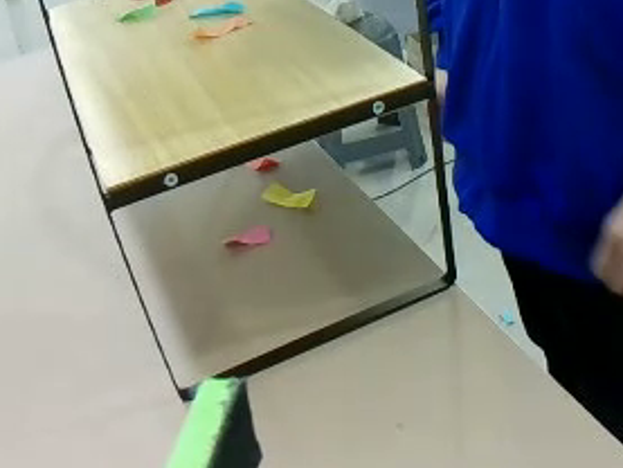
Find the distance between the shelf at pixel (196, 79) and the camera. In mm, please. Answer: 538 millimeters
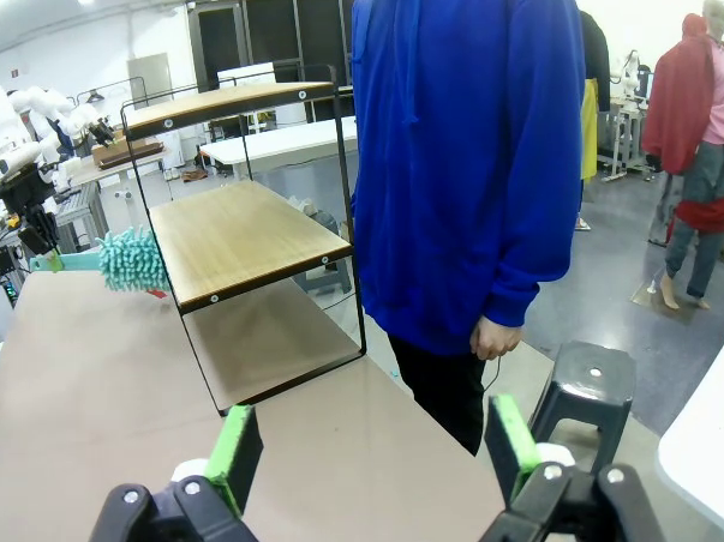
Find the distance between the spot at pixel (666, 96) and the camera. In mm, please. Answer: 1480 millimeters
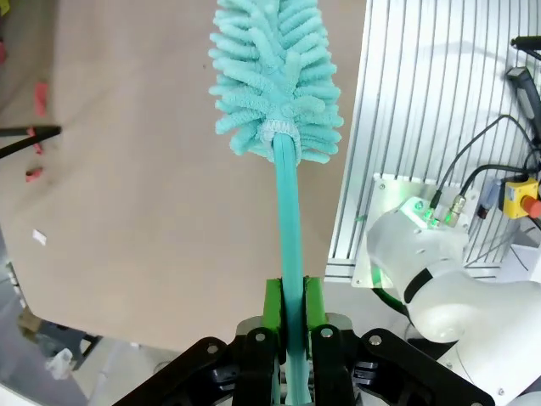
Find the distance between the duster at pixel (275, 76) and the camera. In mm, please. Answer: 137 millimeters
